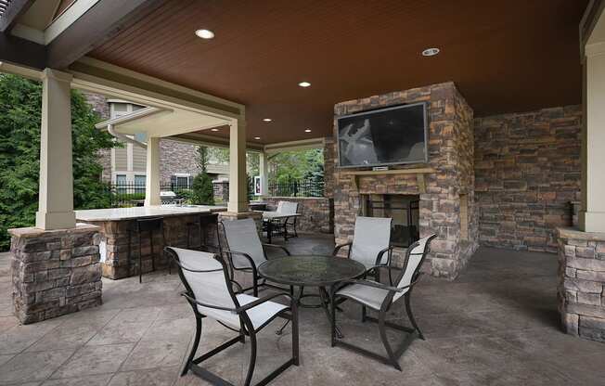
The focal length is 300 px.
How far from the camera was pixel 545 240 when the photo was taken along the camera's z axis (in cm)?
591

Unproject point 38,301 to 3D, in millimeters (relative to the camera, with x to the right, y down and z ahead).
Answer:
(-2628, 1076, 3023)

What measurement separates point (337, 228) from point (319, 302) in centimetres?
222

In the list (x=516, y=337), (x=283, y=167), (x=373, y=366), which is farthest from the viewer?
(x=283, y=167)

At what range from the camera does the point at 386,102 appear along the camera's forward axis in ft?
16.1

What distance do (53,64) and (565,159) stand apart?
26.2ft

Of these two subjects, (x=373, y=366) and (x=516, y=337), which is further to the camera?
(x=516, y=337)

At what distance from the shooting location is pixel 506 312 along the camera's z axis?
3.17 meters

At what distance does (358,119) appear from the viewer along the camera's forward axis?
493 cm

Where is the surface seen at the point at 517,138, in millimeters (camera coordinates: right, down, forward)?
(4285, -1083, 6059)

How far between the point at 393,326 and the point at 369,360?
57 centimetres

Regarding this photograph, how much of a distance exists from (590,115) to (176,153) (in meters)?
15.2

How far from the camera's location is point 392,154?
468 cm

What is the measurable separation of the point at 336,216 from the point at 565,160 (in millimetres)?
4444

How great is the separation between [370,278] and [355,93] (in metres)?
2.86

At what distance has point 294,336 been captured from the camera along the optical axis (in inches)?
85.6

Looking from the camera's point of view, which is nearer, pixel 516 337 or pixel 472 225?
pixel 516 337

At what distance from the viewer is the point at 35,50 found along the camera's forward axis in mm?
3219

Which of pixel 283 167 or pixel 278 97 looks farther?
pixel 283 167

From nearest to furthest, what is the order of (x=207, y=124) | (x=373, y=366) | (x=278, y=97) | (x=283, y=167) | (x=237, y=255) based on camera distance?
1. (x=373, y=366)
2. (x=237, y=255)
3. (x=278, y=97)
4. (x=207, y=124)
5. (x=283, y=167)

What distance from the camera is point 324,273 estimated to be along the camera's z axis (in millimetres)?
2689

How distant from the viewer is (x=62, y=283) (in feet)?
10.5

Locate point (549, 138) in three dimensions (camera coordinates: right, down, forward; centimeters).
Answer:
(472, -104, 580)
